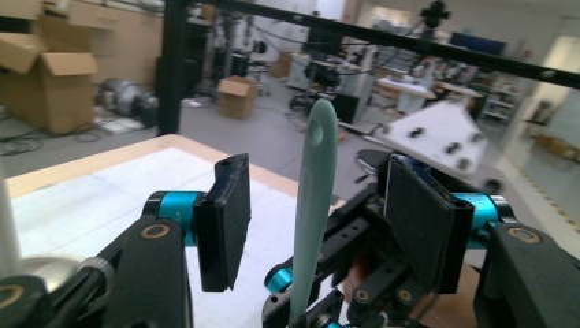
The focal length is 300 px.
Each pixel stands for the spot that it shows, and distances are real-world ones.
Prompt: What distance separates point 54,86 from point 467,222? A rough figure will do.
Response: My estimate is 2.2 m.

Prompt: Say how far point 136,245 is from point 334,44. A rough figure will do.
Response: About 3.7 m, straight-line.

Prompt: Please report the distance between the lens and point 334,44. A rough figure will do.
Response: Close to 3.4 m.

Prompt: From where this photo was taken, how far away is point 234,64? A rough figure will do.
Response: Maybe 3.5 m.

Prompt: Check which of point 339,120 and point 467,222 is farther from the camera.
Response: The farther one is point 339,120.

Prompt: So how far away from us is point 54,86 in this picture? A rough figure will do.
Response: About 1.7 m.

